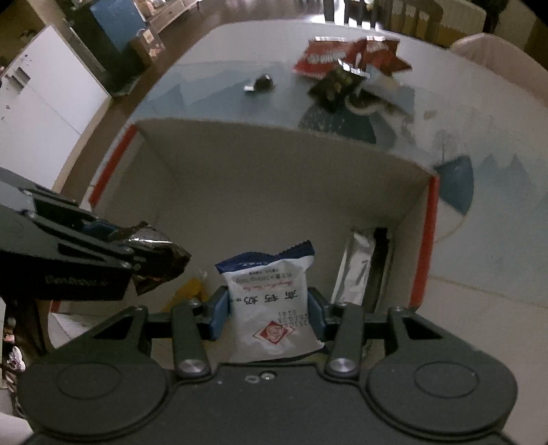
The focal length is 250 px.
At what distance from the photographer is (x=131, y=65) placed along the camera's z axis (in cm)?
156.6

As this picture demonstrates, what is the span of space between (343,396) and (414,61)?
503 millimetres

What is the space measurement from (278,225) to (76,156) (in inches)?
77.66

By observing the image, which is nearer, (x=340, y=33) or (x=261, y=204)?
(x=261, y=204)

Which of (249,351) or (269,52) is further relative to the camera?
(269,52)

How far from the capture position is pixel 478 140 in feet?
0.85

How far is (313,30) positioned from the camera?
0.38 m

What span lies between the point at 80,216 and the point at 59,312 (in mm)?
119

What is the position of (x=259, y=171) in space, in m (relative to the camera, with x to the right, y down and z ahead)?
(-0.010, -0.059, 0.241)

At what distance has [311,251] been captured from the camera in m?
0.15

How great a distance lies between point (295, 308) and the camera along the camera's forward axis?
0.449 ft

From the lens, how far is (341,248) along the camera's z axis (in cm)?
24.8

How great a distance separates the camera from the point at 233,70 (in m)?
0.37

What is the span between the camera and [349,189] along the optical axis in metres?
0.21

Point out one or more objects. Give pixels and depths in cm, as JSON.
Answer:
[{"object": "silver packet", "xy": [356, 270], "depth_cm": 22.0}, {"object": "box", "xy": [274, 136], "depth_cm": 18.7}, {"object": "dark packet", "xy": [158, 256], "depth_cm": 16.7}]

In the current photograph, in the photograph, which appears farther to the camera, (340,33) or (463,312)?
(340,33)

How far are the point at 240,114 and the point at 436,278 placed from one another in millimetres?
322

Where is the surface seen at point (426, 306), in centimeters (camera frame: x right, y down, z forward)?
(16.1, 7.5, 21.8)
